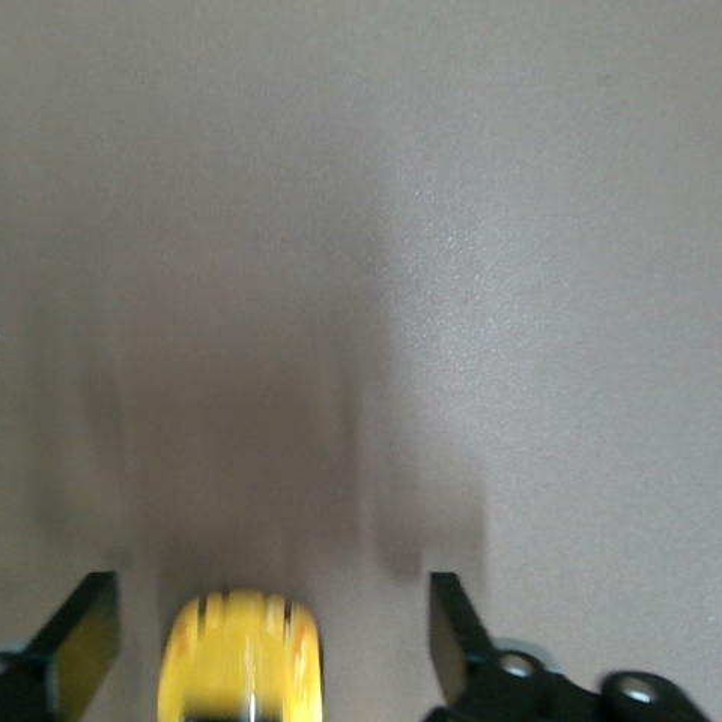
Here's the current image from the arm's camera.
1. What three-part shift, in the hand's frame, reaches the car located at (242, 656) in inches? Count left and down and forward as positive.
[0.3, 0.5, -0.5]
